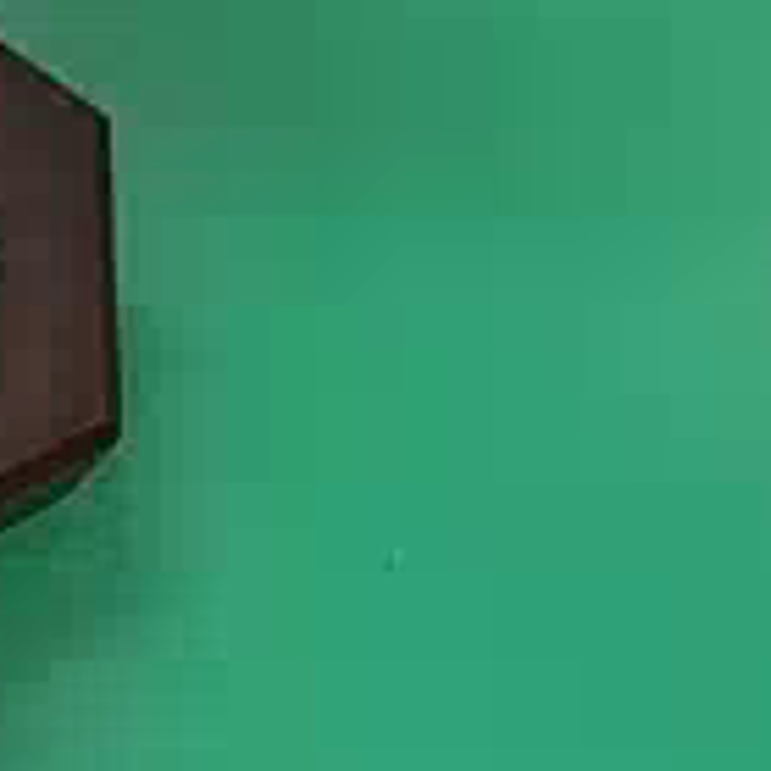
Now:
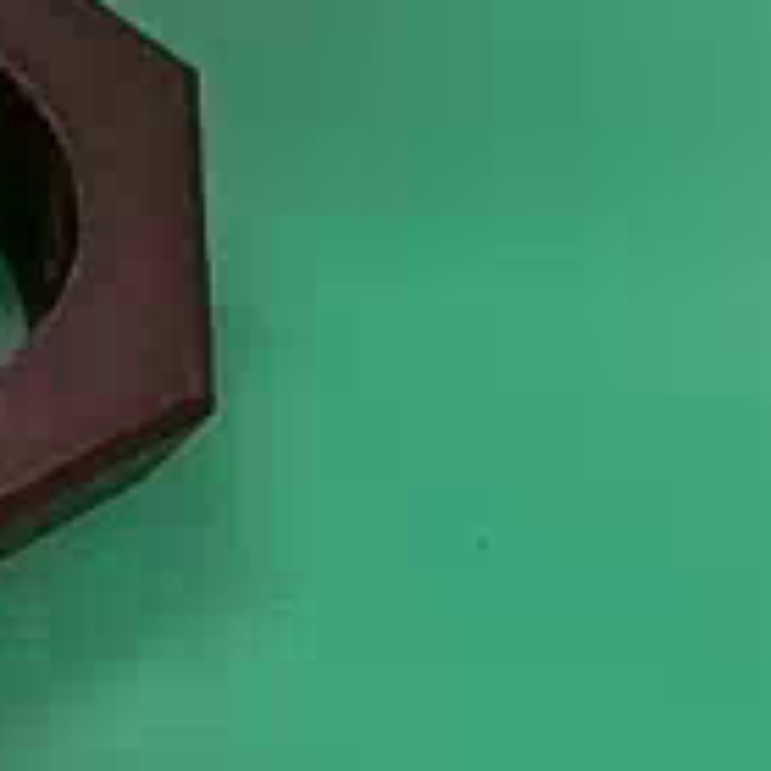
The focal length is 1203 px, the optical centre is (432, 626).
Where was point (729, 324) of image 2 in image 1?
[635, 356]
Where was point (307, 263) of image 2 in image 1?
[224, 294]
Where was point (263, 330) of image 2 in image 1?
[180, 357]
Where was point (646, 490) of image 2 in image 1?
[552, 514]
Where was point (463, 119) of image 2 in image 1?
[377, 158]
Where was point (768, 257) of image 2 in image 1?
[673, 293]
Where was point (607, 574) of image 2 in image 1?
[513, 593]
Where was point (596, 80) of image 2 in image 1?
[507, 123]
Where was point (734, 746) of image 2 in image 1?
[636, 759]
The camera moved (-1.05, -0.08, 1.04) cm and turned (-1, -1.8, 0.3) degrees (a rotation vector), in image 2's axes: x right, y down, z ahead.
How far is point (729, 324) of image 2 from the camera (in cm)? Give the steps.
Match in image 1: (635, 356)
Lens distortion: small
With the camera's turn undone = (635, 356) rotated by (1, 1.8, -0.3) degrees = (674, 331)
Shift in x = 674 - 729 = -55 px
Pixels from centre = 674 - 432 = 242 px
Depth = (focal length * move right - pixels from centre * move ahead) / shift = (1203 * (-1.05) - 242 * 1.04) / (-55) = (-1263.15 - 251.68) / (-55) = -1514.83 / (-55) = 27.5 cm
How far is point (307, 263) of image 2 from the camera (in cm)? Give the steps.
Match in image 1: (224, 294)
Lens distortion: small
With the camera's turn undone = (224, 294) rotated by (1, 1.8, -0.3) degrees = (260, 274)
Shift in x = 260 - 307 = -47 px
Pixels from centre = 260 - 432 = -172 px
Depth = (focal length * move right - pixels from centre * move ahead) / shift = (1203 * (-1.05) - (-172) * 1.04) / (-47) = (-1263.15 - (-178.88)) / (-47) = -1084.27 / (-47) = 23.1 cm
